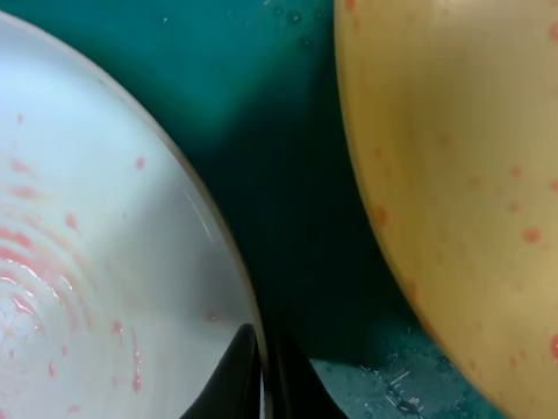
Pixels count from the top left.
1. What's the distance from my viewpoint to the spot at (x=326, y=170)?
9.1 cm
2. quick check: the spot at (x=489, y=121) or the spot at (x=135, y=281) closer to cam?
The spot at (x=489, y=121)
3. Can you tell how far the spot at (x=306, y=227) is from the camera?
9.4 cm
